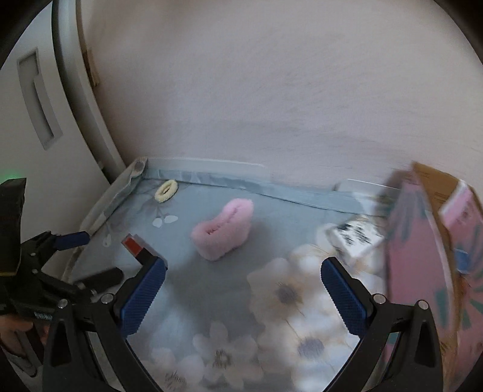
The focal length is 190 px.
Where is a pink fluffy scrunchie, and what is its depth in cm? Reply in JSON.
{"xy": [223, 233], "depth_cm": 19.9}
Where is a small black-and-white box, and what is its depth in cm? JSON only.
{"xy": [359, 235], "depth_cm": 18.9}
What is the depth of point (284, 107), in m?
0.19
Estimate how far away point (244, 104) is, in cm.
20.5
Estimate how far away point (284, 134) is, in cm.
22.2
